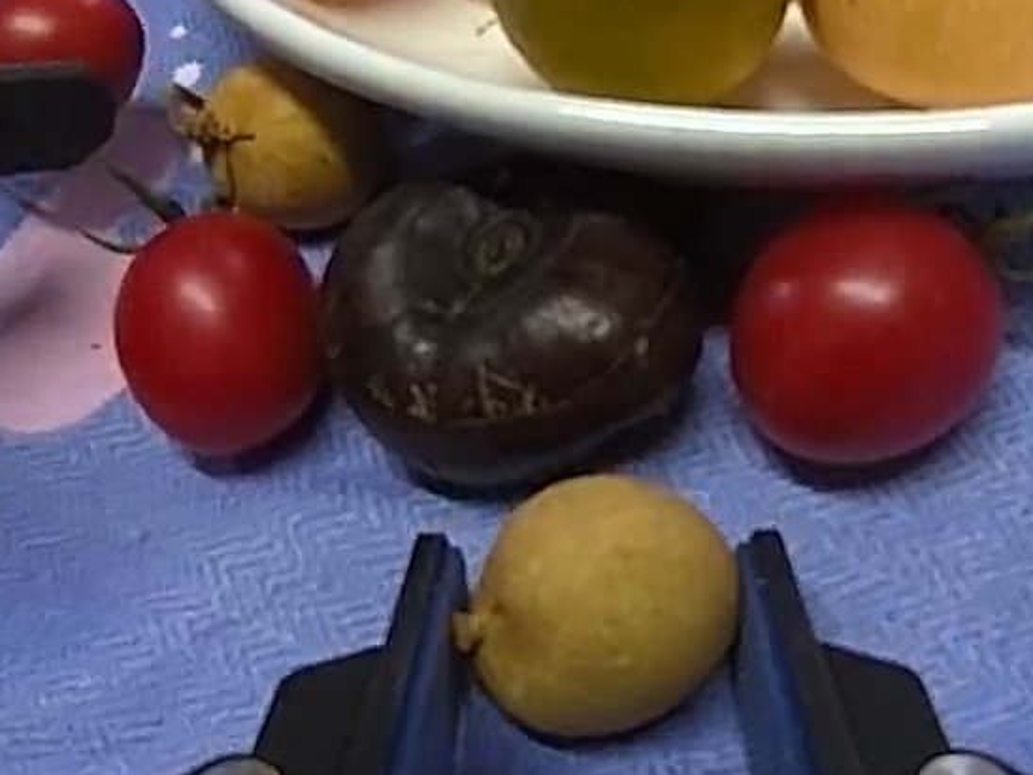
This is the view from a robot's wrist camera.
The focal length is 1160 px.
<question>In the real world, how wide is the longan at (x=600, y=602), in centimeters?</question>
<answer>About 2.8 centimeters, judging by the image.</answer>
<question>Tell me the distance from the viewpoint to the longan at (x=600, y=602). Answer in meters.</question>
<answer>About 0.107 meters.</answer>
